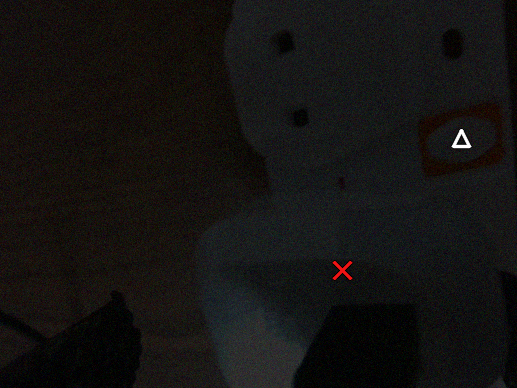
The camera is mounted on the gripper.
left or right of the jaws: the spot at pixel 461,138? Right
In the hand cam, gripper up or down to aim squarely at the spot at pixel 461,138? Up
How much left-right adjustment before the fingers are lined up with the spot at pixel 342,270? 0.4in to the right
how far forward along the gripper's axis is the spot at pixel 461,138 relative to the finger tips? 0.5in
